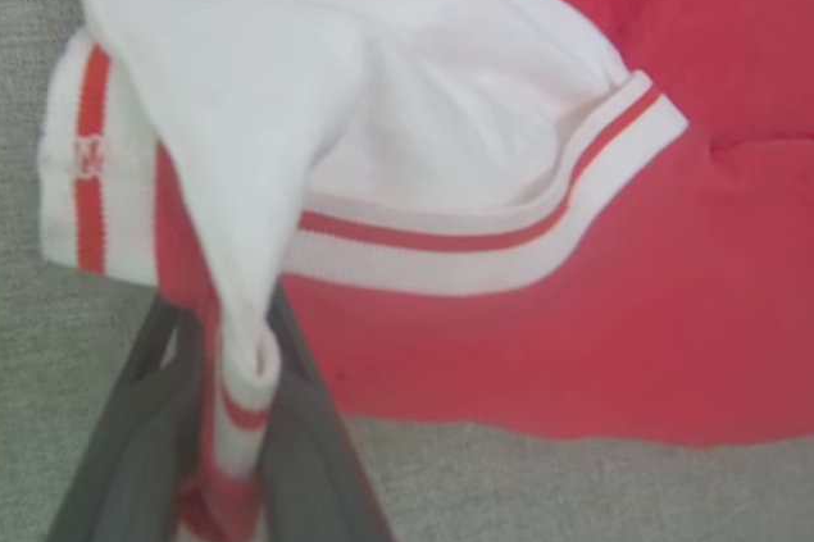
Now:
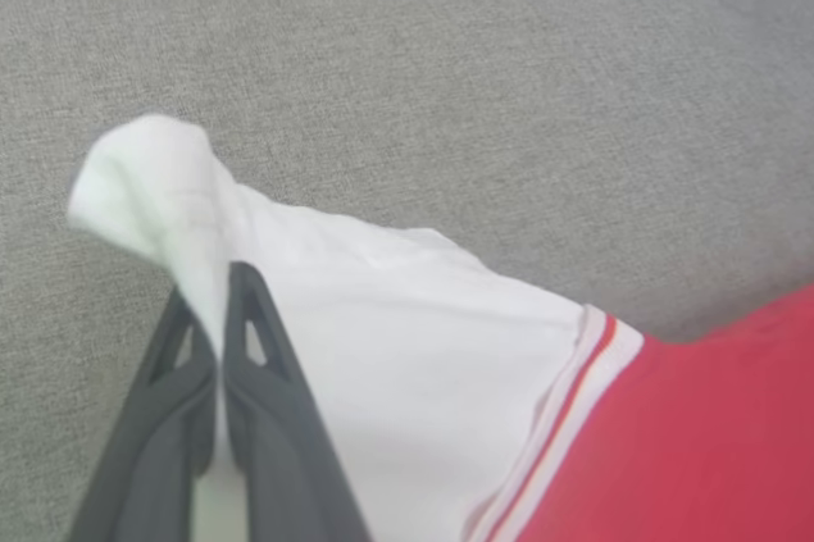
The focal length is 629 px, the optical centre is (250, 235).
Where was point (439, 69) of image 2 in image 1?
out of view
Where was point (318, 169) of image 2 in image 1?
out of view
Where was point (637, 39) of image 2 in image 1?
out of view
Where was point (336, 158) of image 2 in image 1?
out of view
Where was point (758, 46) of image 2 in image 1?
out of view
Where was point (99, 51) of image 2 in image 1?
out of view
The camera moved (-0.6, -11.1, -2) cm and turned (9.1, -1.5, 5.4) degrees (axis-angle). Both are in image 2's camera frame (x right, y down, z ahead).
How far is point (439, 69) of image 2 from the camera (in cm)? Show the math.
Match in image 1: out of view, so can't triangulate
Depth: about 25.2 cm
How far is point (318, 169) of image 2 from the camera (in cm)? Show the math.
Match in image 1: out of view, so can't triangulate
Depth: about 22.3 cm
